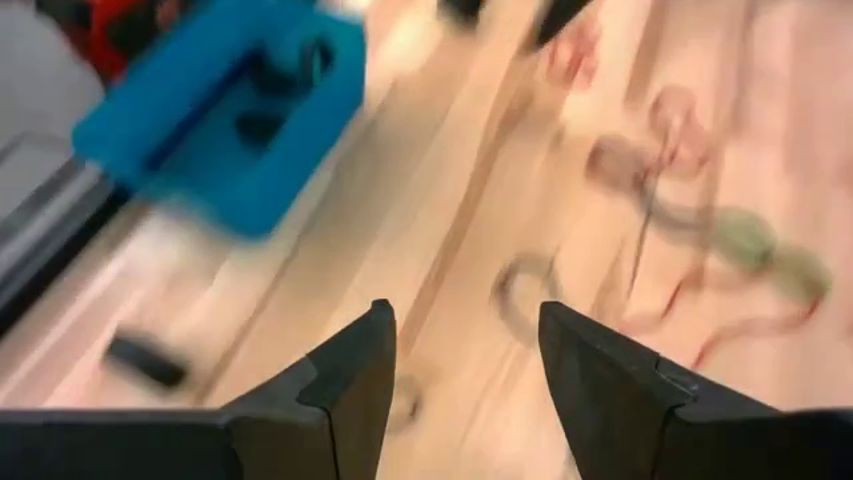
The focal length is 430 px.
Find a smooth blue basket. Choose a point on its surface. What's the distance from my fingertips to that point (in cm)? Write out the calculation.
Where the fingertips would meet: pixel (470, 319), depth: about 11.0 cm
Smooth blue basket: pixel (157, 135), depth: about 32.2 cm
Forward = object depth - fingertip depth = 32.2 - 11.0 = 21.2 cm
Right of the fingertips: about -21.5 cm
Down from the fingertips: about -10.1 cm
Distance = sqrt(forward^2 + right^2 + down^2) = sqrt(21.2^2 + (-21.5)^2 + (-10.1)^2) = 31.8 cm
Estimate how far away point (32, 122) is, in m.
1.465
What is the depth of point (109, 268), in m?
0.296
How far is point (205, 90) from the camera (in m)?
0.350
